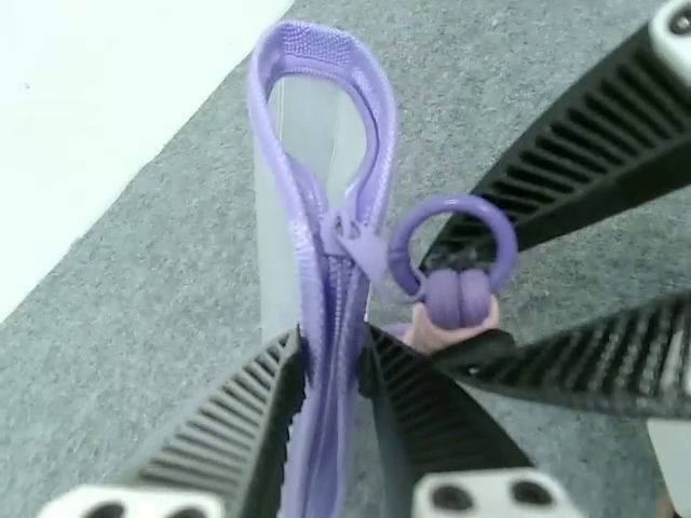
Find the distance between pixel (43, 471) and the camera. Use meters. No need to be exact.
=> I'd say 0.33 m.
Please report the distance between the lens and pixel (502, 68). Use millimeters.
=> Estimated at 445 mm.
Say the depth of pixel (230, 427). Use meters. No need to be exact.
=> 0.09 m.
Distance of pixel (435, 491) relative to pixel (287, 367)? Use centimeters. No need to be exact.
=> 5 cm or so.
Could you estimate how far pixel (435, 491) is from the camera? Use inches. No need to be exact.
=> Close to 3 in.
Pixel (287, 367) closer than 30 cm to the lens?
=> yes
